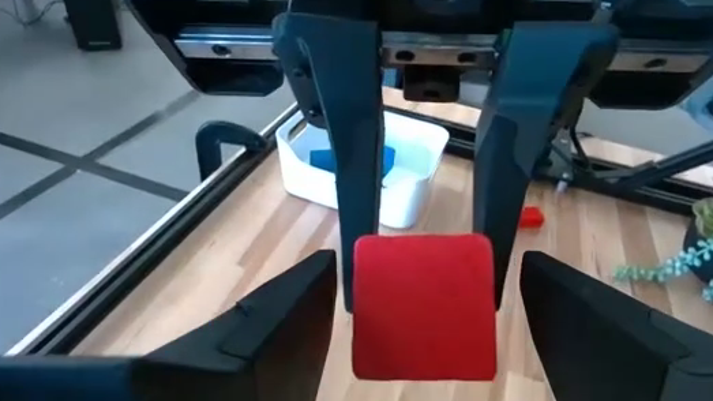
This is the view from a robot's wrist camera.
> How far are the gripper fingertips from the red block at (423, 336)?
2.3cm
